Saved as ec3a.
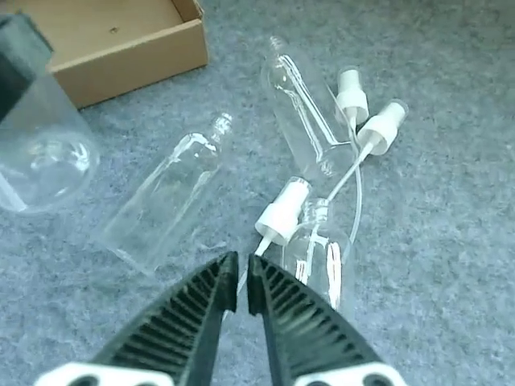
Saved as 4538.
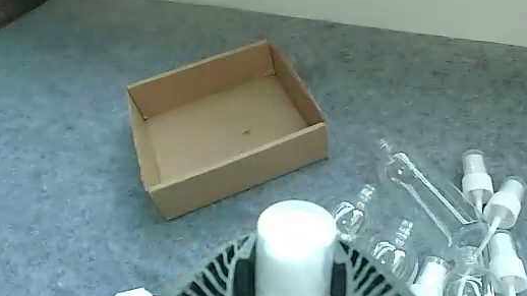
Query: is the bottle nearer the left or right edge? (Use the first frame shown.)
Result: left
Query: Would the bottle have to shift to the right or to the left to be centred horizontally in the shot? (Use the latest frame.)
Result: left
